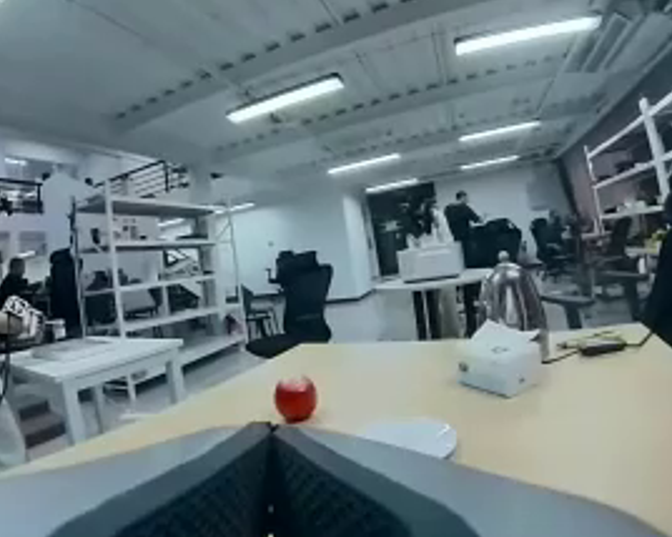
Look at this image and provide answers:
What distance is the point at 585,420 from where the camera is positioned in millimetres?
494

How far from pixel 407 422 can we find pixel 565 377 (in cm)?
32.0

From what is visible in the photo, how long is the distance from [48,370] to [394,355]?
1177 mm

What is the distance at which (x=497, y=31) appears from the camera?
2.540 m

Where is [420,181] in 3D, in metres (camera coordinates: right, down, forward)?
(1.258, -1.263, 5.519)

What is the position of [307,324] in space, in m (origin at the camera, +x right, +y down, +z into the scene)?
(-0.209, 0.421, 2.802)

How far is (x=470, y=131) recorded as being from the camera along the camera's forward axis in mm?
5120

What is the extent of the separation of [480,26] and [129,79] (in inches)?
126.82

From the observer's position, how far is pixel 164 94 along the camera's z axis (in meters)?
3.232

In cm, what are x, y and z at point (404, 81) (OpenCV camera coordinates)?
(82.3, -209.2, 401.2)

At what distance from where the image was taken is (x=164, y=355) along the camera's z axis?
146.1 centimetres

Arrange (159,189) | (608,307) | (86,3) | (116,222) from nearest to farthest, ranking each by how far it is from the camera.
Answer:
(86,3) < (116,222) < (608,307) < (159,189)

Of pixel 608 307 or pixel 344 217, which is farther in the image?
pixel 344 217

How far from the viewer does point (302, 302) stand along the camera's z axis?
3.023 metres

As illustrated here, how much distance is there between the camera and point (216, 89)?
306.8 cm

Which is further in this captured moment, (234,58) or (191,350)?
(191,350)

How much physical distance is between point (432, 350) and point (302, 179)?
187.04 inches

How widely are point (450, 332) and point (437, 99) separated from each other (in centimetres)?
273.1

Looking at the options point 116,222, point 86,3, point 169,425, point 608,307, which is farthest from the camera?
point 608,307

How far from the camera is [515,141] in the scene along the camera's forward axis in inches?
198.94

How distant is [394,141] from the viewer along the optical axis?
5343 mm

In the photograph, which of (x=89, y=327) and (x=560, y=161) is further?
(x=560, y=161)

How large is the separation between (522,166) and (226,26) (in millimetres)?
4402
